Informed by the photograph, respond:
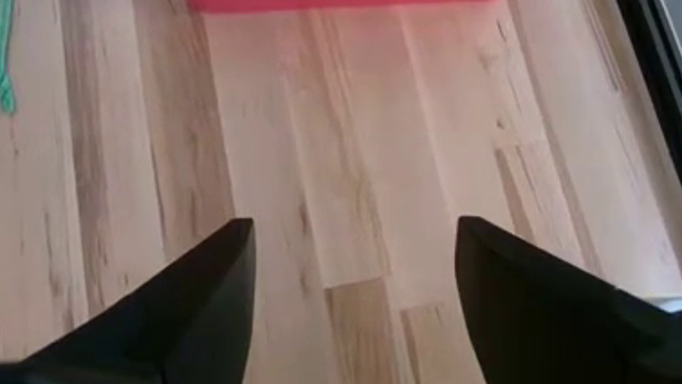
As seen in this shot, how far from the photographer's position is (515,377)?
0.087 meters

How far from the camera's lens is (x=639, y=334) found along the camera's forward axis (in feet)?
0.218

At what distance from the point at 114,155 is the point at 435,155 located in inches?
7.98

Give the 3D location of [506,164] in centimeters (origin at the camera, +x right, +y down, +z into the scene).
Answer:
(11.1, -1.9, 40.3)

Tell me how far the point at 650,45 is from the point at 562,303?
444 mm

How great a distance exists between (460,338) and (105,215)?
0.224m

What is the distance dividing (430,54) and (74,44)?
23.4cm

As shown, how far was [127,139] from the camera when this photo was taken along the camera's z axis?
1.117ft

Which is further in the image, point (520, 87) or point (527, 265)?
point (520, 87)

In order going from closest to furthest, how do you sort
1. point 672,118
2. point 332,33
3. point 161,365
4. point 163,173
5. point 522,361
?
1. point 161,365
2. point 522,361
3. point 163,173
4. point 332,33
5. point 672,118

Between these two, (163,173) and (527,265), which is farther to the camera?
(163,173)

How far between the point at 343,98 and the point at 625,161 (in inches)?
8.25

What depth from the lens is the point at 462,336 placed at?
37.0 cm

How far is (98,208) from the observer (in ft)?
1.078

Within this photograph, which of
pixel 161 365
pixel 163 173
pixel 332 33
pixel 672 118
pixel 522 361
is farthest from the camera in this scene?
pixel 672 118

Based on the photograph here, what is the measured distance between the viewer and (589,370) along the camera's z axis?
0.068 meters

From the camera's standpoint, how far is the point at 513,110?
413mm

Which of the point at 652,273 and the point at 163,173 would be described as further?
the point at 652,273

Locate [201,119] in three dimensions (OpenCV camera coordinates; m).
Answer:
(-0.087, -0.045, 0.355)

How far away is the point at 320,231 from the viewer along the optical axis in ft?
1.182

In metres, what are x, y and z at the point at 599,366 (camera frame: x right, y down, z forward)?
(0.028, 0.019, 0.066)

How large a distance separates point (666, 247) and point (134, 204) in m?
0.357

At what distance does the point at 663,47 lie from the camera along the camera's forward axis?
44.4 cm
